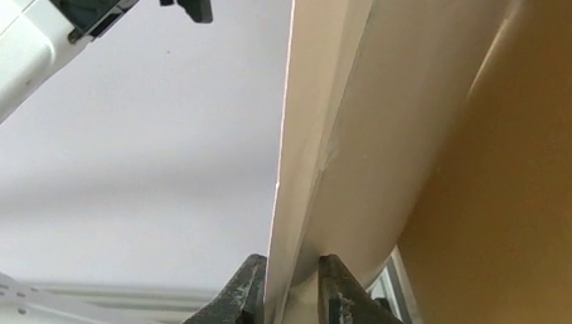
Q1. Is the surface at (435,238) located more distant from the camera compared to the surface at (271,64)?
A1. no

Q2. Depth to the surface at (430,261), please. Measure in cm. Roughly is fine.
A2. 42

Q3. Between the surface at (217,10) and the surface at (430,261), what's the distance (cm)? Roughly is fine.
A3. 30

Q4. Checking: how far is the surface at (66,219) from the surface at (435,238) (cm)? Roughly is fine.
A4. 46

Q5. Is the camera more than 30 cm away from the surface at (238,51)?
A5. yes

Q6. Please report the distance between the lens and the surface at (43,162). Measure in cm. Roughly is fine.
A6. 61

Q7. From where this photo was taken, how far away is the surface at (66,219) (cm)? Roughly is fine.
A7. 67

